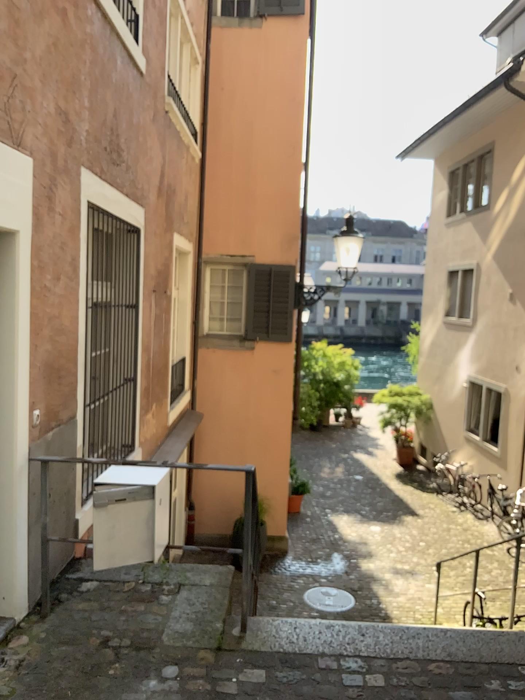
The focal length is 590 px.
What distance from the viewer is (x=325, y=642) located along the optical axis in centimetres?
308

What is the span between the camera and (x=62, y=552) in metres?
3.69

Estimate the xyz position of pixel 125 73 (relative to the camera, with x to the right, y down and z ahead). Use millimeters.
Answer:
(-1099, -2185, 4695)

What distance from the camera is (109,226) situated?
4.48 metres

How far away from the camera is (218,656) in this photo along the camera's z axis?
291 centimetres

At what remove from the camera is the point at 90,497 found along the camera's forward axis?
109 inches

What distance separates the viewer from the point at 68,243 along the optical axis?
141 inches

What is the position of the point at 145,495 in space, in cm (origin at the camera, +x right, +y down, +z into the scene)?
(-57, 71, 284)

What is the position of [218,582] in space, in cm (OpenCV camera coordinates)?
(-28, 144, 362)

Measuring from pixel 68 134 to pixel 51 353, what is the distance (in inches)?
51.6

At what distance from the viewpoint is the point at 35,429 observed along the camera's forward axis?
325 centimetres

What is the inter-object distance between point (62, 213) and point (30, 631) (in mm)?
2317

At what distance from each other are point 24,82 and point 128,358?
245 centimetres

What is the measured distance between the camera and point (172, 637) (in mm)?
3037

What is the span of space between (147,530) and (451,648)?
1.70 m

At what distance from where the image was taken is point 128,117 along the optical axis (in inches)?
187

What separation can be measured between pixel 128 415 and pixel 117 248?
1367 mm
